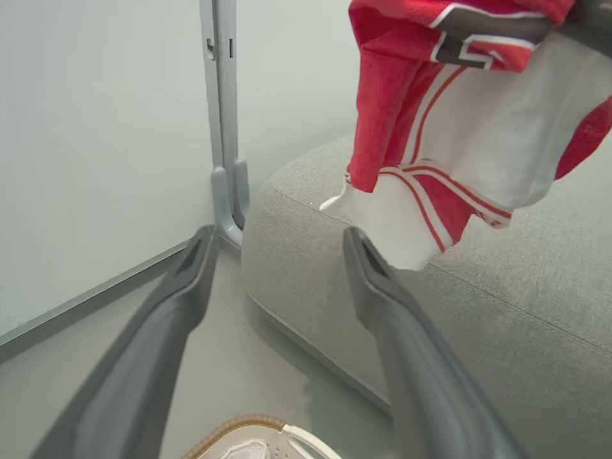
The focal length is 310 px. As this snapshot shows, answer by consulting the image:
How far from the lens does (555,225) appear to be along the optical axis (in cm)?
39.3

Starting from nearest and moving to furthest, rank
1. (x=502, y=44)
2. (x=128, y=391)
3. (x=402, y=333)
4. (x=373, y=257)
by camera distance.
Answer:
1. (x=128, y=391)
2. (x=402, y=333)
3. (x=373, y=257)
4. (x=502, y=44)

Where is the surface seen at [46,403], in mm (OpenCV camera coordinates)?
(-456, 307, 467)

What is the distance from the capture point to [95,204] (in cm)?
53.9

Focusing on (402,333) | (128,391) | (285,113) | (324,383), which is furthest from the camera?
(285,113)

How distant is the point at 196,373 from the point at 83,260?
31.7 cm

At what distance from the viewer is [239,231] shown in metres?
0.80

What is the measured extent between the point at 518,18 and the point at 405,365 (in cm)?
17.1

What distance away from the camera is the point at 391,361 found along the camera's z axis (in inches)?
3.01

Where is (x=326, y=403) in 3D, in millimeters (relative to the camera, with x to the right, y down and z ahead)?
(37, 318, 552)

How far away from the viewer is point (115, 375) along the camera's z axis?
0.06m

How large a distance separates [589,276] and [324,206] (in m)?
0.29

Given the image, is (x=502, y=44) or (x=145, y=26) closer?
(x=502, y=44)

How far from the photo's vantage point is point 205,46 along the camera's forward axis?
0.59m

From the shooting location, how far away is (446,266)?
1.196 feet

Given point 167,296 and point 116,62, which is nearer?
point 167,296

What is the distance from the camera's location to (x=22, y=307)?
19.65 inches

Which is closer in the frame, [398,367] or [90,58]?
[398,367]

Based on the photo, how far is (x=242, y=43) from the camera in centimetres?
65.2

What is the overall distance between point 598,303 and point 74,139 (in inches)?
28.47

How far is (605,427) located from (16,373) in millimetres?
858

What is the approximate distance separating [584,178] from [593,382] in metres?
0.32

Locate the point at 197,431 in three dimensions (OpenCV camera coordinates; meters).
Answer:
(-0.180, 0.339, 0.478)
